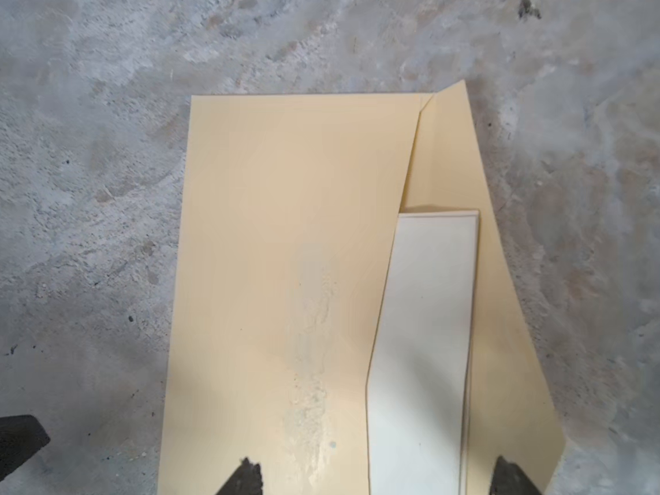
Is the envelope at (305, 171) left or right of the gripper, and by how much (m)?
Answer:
Left 0.028m.
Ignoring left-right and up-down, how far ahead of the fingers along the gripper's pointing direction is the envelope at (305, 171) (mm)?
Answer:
102mm.
